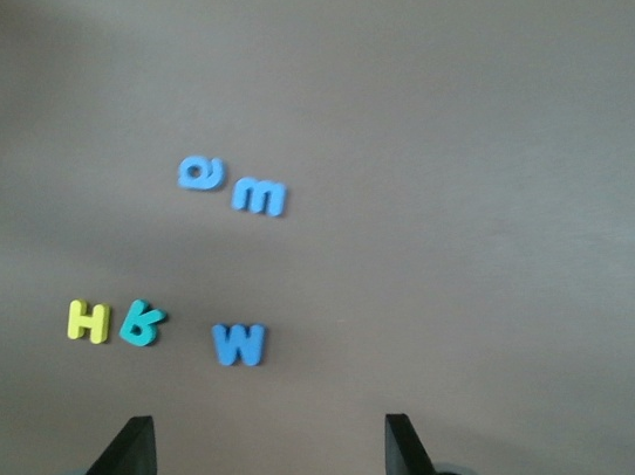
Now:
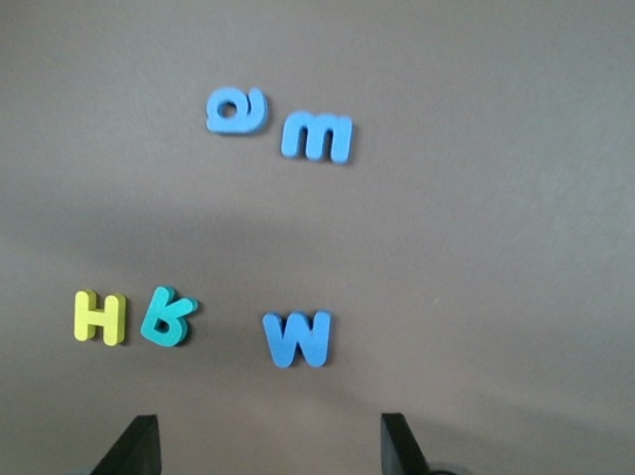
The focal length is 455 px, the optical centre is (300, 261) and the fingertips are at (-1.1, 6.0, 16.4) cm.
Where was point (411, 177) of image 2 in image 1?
[326, 230]
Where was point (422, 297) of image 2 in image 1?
[333, 318]
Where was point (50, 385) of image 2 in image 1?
[45, 373]
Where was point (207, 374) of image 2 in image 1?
[169, 369]
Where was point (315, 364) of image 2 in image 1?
[251, 364]
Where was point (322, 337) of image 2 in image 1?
[257, 344]
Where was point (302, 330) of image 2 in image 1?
[241, 338]
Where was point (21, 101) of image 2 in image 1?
[43, 151]
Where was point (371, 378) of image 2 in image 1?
[293, 378]
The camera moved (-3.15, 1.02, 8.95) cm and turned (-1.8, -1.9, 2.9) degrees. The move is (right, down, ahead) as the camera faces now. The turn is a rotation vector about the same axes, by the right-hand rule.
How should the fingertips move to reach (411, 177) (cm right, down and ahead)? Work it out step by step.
Match in image 1: (326, 230)
Lens distortion: small
Corrected for the turn = (326, 230) rotated by (1.8, 1.9, -2.9) degrees = (339, 214)
Parallax in x = 339 - 411 = -72 px
Pixels from centre = 339 - 300 = 39 px
Depth = (focal length * move right - pixels from centre * move ahead) / parallax = (455 * (-3.15) - 39 * 8.95) / (-72) = (-1433.25 - 349.05) / (-72) = -1782.3 / (-72) = 24.8 cm
Right of the camera = (x - centre x) * depth / focal length = (411 - 300) * 24.8 / 455 = 6.1 cm
Down from the camera = (y - centre y) * depth / focal length = (177 - 261) * 24.8 / 455 = -4.6 cm
From the fingertips = (right, down, depth) - fingertips = (6.1, -4.6, 24.8) - (-1.1, 6.0, 16.4) = (7.2, -10.6, 8.4) cm
Between the fingers? no
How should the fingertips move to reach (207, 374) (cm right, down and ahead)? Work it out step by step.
Match in image 1: (169, 369)
Lens distortion: small
Corrected for the turn = (169, 369) rotated by (1.8, 1.9, -2.9) degrees = (191, 359)
Parallax in x = 191 - 207 = -16 px
Pixels from centre = 191 - 300 = -109 px
Depth = (focal length * move right - pixels from centre * move ahead) / parallax = (455 * (-3.15) - (-109) * 8.95) / (-16) = (-1433.25 - (-975.55)) / (-16) = -457.7 / (-16) = 28.6 cm
Right of the camera = (x - centre x) * depth / focal length = (207 - 300) * 28.6 / 455 = -5.8 cm
Down from the camera = (y - centre y) * depth / focal length = (374 - 261) * 28.6 / 455 = 7.1 cm
From the fingertips = (right, down, depth) - fingertips = (-5.8, 7.1, 28.6) - (-1.1, 6.0, 16.4) = (-4.7, 1.1, 12.2) cm
Between the fingers? no
